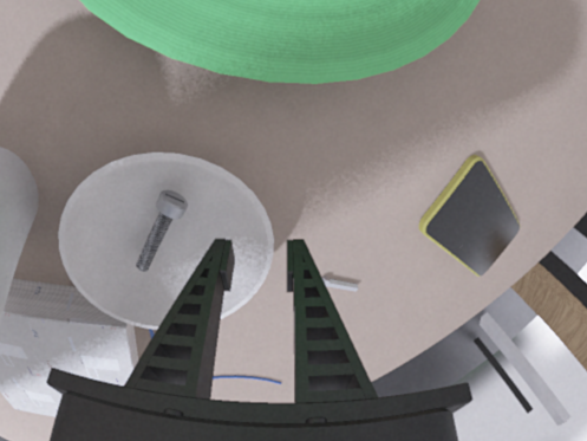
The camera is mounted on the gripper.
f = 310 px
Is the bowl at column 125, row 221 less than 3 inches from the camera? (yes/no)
No
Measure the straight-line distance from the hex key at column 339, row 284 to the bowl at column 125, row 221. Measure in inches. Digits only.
6.0
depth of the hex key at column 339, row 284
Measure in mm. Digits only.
222
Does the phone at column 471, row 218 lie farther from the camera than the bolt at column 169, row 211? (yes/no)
Yes
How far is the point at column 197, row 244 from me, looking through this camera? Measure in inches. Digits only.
6.6
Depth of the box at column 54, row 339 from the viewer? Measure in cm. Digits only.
14.0
